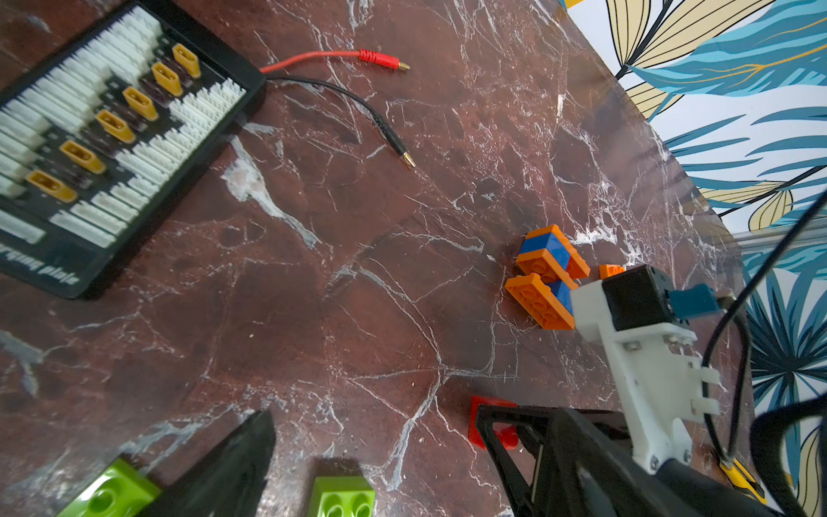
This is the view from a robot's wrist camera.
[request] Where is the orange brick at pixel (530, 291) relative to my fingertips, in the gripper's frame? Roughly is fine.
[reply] 11 centimeters to the right, 5 centimeters down and 16 centimeters forward
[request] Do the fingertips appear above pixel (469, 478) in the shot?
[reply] yes
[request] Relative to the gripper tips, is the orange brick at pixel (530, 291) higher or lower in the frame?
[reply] higher
